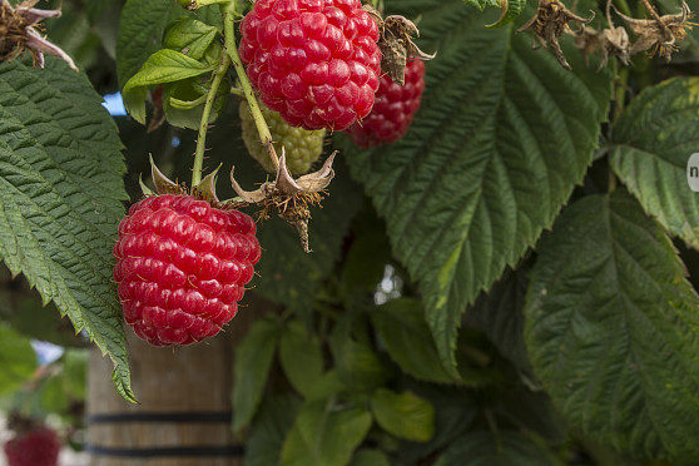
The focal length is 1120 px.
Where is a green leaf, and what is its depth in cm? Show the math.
Location: (479, 159)
Edge pixels: (444, 360), (521, 39)
Size in the image = sqrt((521 - 444)**2 + (360 - 39)**2) = 330 px
Physical size ~ 6.9 cm
Distance = focal length * physical size / size in the image = 1120 * 6.9 / 330 = 23.4 cm
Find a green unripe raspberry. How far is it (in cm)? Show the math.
Location: (282, 140)
Edge pixels: (241, 122), (318, 157)
Size in the image = sqrt((318 - 241)**2 + (157 - 122)**2) = 85 px
Physical size ~ 1.5 cm
Distance = focal length * physical size / size in the image = 1120 * 1.5 / 85 = 19.8 cm
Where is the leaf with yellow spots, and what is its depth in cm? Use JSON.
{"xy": [693, 167], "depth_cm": 24.3}
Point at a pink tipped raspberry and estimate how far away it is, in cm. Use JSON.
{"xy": [312, 55], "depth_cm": 16.7}
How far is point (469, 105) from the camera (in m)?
0.239
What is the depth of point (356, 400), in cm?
29.3
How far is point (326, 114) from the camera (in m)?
0.170
